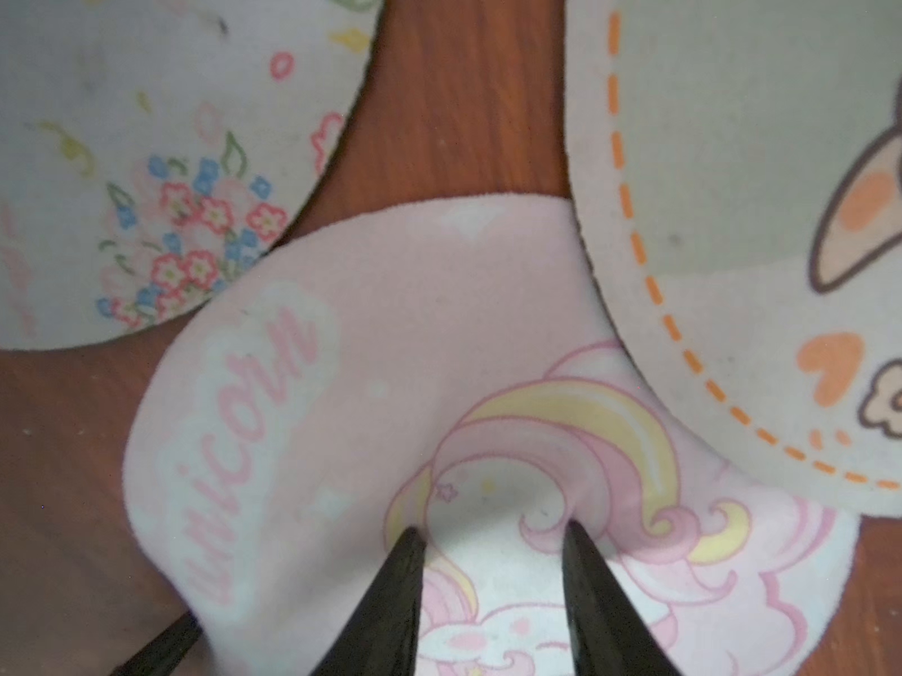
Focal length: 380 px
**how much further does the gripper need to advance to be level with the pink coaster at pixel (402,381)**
approx. 0.6cm

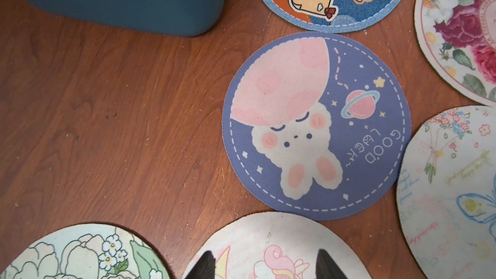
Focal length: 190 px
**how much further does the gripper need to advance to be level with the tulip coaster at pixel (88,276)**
approx. 4.2cm

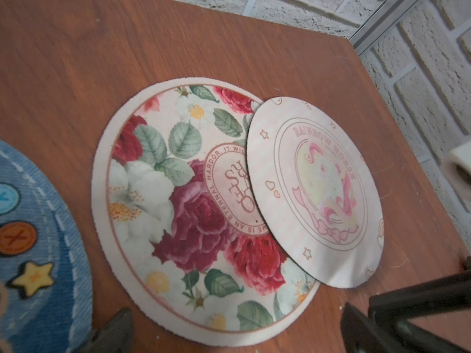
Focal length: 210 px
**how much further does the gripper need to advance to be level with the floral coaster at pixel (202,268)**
approx. 2.9cm

